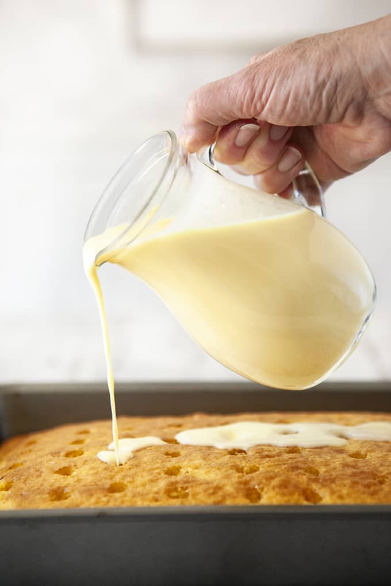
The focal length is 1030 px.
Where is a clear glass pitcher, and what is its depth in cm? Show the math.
Pixel: (237, 264)
Opposite edges: (115, 177), (356, 344)
Span in pixels = √((356 - 115)² + (344 - 177)²) = 293 px
Actual span ≈ 15.0 cm
Depth = focal length × actual span / span in pixels = 1030 × 15.0 / 293 = 52.7 cm
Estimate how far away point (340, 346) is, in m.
0.535
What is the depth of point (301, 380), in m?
0.548
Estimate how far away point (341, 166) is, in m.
0.660
